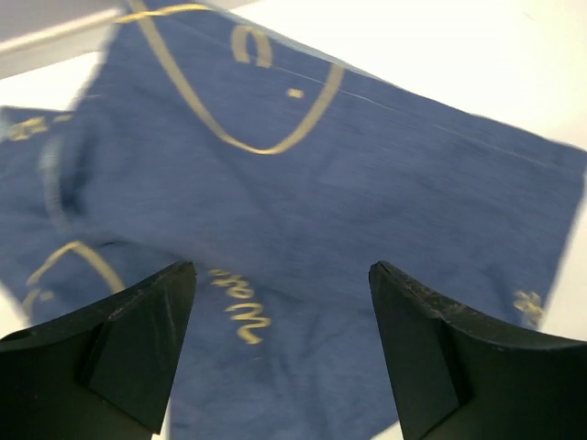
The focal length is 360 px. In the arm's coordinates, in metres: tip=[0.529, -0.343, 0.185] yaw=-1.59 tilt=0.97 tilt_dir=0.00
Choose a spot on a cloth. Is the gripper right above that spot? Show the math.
Cloth: pixel (223, 147)
Where the gripper would land: (294, 259)
Error right in the picture ~ -0.055 m
Error up in the picture ~ 0.089 m
Picture right, in the arm's axes = (cos(yaw), sin(yaw)) = (cos(-1.59), sin(-1.59)) = (-0.019, -1.000)
Picture up, in the arm's axes = (-sin(yaw), cos(yaw)) = (1.000, -0.019)
Move = error right * picture right + error up * picture up = -0.055 * (-0.019, -1.000) + 0.089 * (1.000, -0.019) = (0.090, 0.053) m
New position = tip + move = (0.529, -0.343) + (0.090, 0.053) = (0.619, -0.290) m
Length of the move = sqrt(0.090**2 + 0.053**2) = 0.104 m
Lined up (within 0.02 m)? 0.104 >= 0.02, so no
